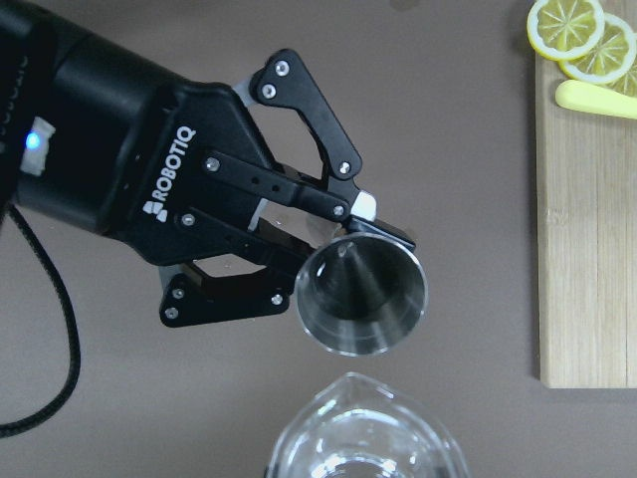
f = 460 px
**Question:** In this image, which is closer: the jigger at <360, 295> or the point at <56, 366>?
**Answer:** the jigger at <360, 295>

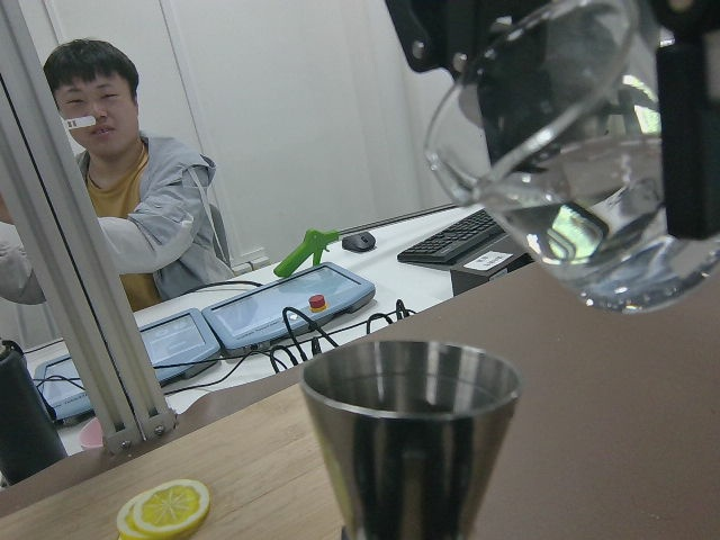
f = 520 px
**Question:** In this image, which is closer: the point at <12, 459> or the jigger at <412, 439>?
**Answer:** the jigger at <412, 439>

